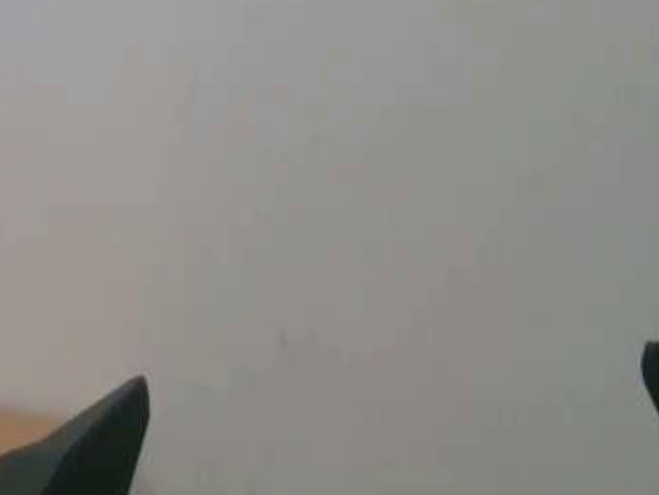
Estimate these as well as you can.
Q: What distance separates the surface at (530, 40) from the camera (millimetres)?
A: Roughly 671 millimetres.
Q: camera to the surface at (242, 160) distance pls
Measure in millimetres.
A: Estimated at 680 millimetres.
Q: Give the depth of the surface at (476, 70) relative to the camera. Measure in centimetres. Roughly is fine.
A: Somewhere near 67 centimetres.
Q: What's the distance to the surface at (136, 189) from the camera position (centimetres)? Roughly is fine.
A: 68 centimetres or so.
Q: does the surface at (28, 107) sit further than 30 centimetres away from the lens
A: yep
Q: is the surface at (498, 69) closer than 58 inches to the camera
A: yep
